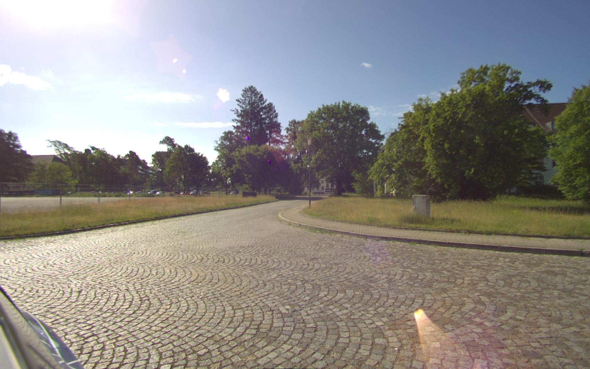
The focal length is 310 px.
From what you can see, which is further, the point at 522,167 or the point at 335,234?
the point at 522,167

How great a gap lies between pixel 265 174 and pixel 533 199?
4579 cm

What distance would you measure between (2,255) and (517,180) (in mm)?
29705

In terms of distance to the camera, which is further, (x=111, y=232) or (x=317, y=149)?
(x=317, y=149)

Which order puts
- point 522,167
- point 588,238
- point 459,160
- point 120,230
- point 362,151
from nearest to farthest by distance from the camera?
point 588,238, point 120,230, point 522,167, point 459,160, point 362,151

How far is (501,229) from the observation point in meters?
9.90

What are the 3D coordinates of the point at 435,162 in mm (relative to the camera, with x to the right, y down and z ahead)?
(11284, -1608, 23828)

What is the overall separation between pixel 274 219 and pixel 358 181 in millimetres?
46100

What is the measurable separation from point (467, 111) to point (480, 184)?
7.01m

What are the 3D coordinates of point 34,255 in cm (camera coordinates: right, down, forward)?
(-643, 177, 771)

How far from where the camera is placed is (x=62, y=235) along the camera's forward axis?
1224 centimetres

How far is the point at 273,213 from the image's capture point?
81.7 feet

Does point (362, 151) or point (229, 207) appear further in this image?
point (362, 151)

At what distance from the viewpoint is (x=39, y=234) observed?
38.3ft

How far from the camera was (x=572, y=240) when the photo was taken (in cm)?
864

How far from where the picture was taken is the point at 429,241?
30.5 ft

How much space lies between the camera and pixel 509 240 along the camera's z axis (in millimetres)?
8920

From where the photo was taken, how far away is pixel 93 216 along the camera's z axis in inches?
672

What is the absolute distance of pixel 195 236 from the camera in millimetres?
11395

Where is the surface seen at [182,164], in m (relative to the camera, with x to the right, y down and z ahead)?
(-24.32, -4.05, 69.07)

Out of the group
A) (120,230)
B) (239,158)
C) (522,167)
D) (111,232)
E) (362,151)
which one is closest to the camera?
(111,232)

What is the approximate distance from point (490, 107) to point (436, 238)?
65.2 ft

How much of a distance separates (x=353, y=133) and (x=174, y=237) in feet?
158
